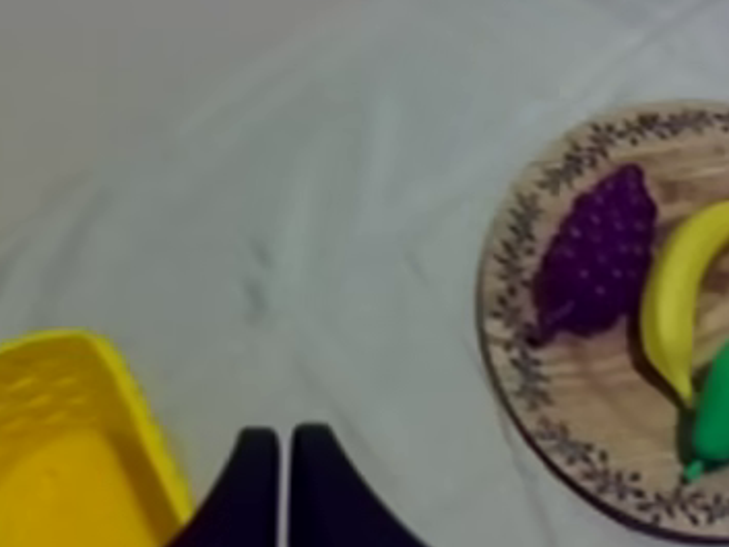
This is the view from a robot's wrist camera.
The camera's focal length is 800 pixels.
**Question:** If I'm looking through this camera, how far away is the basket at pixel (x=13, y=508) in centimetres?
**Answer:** 49.4 cm

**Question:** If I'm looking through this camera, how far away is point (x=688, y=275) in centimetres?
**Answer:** 47.8 cm

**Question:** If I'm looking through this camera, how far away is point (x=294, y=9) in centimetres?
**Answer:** 65.8 cm

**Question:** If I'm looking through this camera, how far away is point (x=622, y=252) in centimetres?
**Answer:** 48.1 cm

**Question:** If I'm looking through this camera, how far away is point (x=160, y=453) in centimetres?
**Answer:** 38.7 cm

